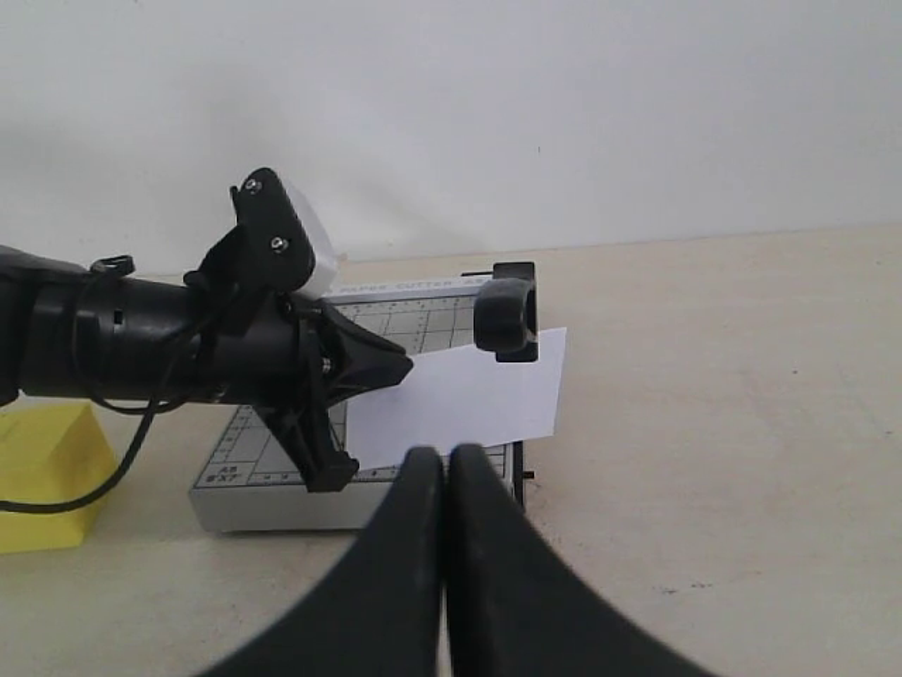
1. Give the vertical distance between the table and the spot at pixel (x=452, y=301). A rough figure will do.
About 4cm.
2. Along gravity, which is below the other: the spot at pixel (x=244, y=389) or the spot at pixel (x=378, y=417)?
The spot at pixel (x=378, y=417).
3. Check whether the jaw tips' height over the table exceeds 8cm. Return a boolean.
True.
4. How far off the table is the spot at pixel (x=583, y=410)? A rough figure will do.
About 0cm.
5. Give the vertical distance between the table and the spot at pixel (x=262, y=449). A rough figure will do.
About 4cm.
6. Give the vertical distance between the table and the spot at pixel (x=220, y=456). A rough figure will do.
About 4cm.
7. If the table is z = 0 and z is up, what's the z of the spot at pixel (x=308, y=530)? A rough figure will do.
About 0cm.
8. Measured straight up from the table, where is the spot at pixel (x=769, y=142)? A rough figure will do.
About 9cm.
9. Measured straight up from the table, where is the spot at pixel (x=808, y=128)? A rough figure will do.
About 10cm.
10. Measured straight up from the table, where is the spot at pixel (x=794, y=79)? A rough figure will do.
About 14cm.
